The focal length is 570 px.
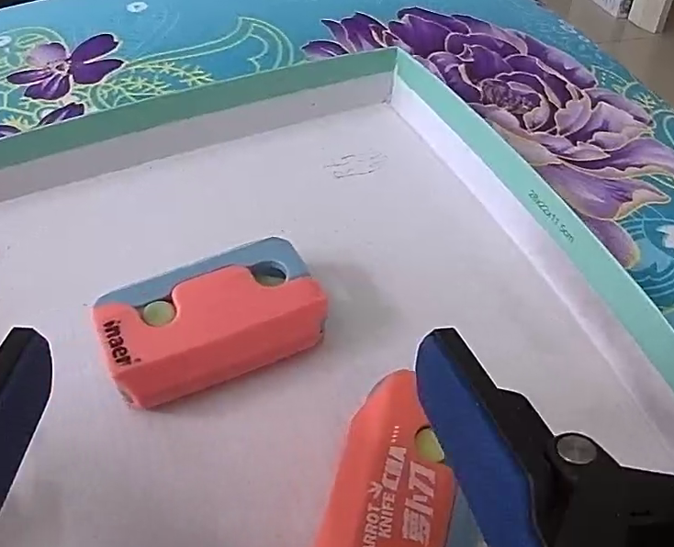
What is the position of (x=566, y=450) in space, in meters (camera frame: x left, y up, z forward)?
(-0.038, -0.029, 0.083)

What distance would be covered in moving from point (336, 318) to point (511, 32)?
25.2 centimetres

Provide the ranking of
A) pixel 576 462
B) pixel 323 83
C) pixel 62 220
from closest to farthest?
pixel 576 462 < pixel 62 220 < pixel 323 83

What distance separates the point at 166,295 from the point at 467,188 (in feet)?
0.455

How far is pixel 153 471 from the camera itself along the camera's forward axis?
15.5 cm

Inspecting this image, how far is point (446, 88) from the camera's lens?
0.238 metres

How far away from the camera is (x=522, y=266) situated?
8.54 inches

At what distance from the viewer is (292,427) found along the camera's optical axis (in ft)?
0.555

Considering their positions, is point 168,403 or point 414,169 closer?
point 168,403

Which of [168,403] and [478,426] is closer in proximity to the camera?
[478,426]

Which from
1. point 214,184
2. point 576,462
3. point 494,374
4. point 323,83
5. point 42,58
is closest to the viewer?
point 576,462

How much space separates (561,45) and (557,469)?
1.111 ft

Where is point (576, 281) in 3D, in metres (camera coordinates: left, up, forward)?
(-0.091, -0.005, 0.199)

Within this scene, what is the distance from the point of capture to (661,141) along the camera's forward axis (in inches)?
10.95

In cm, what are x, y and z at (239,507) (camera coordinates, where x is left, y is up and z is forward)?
(2.5, -6.8, 15.2)

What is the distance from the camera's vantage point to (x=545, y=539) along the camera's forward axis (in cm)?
6.9

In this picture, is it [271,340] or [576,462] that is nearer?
[576,462]

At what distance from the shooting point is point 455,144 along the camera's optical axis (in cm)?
24.3

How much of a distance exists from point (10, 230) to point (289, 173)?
0.400 ft

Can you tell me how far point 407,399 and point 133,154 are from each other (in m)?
0.157

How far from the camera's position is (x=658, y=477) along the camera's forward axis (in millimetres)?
79

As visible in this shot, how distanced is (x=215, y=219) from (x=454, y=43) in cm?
19.6

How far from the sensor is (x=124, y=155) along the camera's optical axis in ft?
0.746
